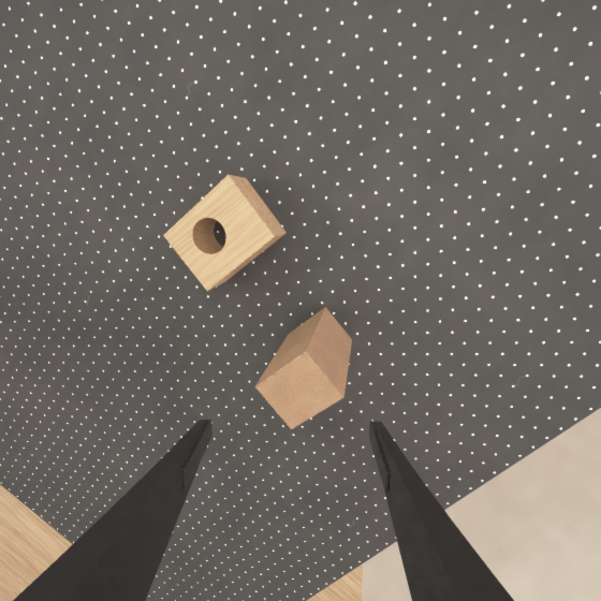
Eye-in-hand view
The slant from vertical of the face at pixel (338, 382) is 1 degree.
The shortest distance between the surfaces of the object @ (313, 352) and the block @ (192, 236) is 61 millimeters.
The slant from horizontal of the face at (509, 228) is 0 degrees.
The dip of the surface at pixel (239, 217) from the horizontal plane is 0 degrees.
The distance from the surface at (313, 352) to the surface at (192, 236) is 114 millimeters.
